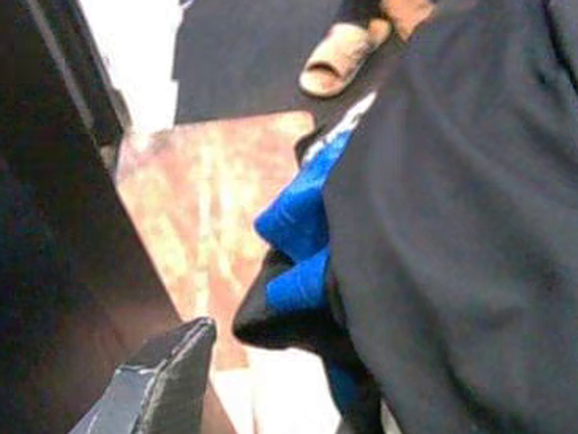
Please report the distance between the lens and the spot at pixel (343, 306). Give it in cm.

Roughly 22.6 cm from the viewpoint.

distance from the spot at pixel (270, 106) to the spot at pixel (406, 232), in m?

Roughly 1.036 m in a straight line.

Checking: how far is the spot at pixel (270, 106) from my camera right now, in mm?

About 1224 mm.

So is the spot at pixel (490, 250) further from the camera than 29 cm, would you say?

no

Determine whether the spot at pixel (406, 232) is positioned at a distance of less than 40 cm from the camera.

yes

